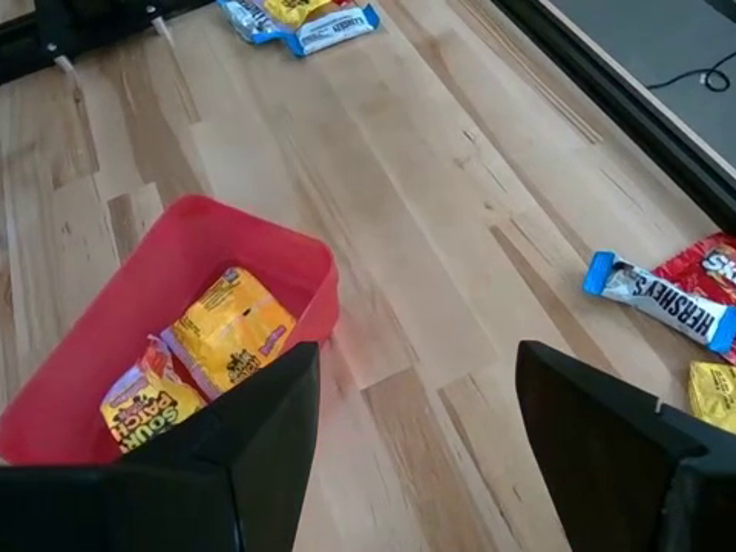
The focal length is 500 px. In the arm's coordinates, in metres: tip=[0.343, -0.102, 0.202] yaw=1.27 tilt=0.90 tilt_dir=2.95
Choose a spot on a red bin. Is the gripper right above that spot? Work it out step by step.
Red bin: pixel (170, 331)
Going straight down, the gripper lands at: (445, 490)
Gap right in the picture ~ -0.182 m
Gap up in the picture ~ 0.102 m
Picture right, in the arm's axes = (cos(yaw), sin(yaw)) = (cos(1.27), sin(1.27)) = (0.296, 0.955)
Picture up, in the arm's axes = (-sin(yaw), cos(yaw)) = (-0.955, 0.296)
Move = gap right * picture right + gap up * picture up = -0.182 * (0.296, 0.955) + 0.102 * (-0.955, 0.296) = (-0.151, -0.144) m
New position = tip + move = (0.343, -0.102) + (-0.151, -0.144) = (0.192, -0.246) m
Length of the move = sqrt((-0.151)**2 + (-0.144)**2) = 0.209 m
Lined up (within 0.02 m)? 0.209 >= 0.02, so no
